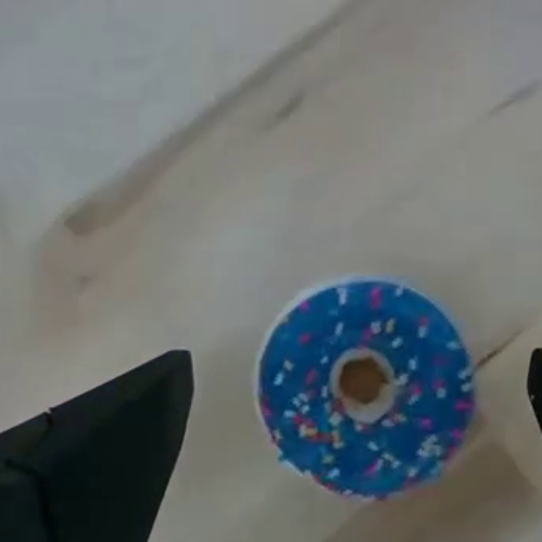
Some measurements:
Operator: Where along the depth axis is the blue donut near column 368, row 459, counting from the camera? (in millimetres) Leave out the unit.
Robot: 106
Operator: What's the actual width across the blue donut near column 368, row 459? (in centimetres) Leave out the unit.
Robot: 4.5
